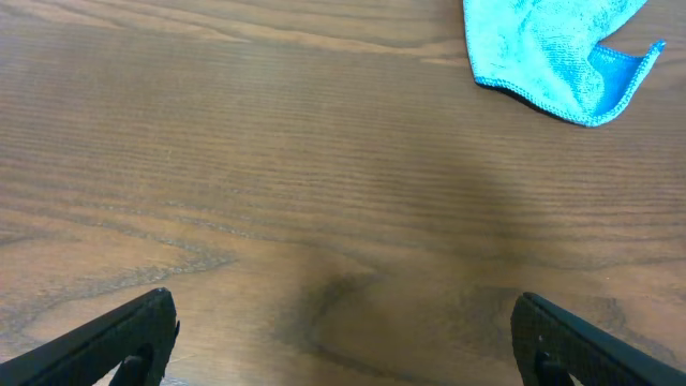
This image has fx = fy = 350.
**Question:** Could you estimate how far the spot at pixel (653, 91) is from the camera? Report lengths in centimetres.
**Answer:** The spot at pixel (653, 91) sits about 27.9 centimetres away.

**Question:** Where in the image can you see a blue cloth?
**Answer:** (545, 58)

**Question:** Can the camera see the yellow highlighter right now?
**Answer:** nope

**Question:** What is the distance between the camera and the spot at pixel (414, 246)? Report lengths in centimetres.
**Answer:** 20.2 centimetres, roughly.

